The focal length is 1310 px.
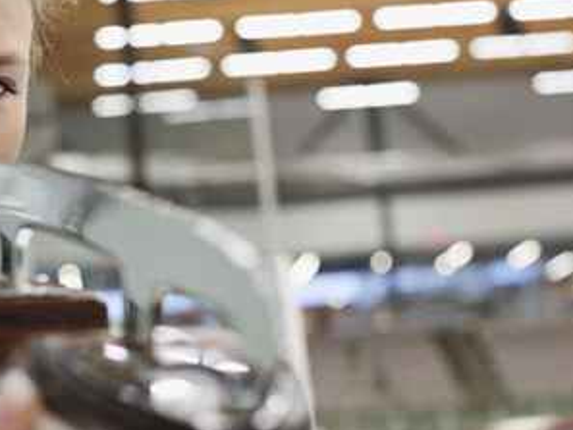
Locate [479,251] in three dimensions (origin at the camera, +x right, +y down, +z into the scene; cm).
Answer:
(285, 55, 1964)

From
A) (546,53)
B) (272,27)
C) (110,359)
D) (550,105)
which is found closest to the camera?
(110,359)

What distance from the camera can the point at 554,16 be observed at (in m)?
13.0

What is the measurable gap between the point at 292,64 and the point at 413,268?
6.24m

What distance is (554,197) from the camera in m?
18.4

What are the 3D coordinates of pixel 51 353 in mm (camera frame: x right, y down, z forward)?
(-80, 47, 443)

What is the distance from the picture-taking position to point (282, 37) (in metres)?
12.7

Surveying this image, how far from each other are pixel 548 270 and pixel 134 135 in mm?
13360

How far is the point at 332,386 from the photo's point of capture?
56.5ft

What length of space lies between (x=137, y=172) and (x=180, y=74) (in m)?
5.14

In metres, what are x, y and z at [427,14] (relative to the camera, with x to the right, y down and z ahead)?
(1.29, -1.85, 12.22)

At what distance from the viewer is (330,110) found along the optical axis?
1760 centimetres

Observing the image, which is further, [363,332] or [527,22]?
[363,332]

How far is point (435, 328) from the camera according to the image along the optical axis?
1797cm

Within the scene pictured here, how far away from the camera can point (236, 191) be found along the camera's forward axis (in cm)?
1216

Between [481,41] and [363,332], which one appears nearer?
[481,41]

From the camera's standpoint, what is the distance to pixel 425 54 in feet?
46.4

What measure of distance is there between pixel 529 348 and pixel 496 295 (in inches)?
49.3

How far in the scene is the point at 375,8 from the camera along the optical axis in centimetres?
1158

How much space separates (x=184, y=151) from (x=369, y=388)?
856cm

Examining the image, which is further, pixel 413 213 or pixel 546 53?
pixel 413 213

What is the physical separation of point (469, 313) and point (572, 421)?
52.6 feet

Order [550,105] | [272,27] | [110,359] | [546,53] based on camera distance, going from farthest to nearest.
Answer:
1. [550,105]
2. [546,53]
3. [272,27]
4. [110,359]
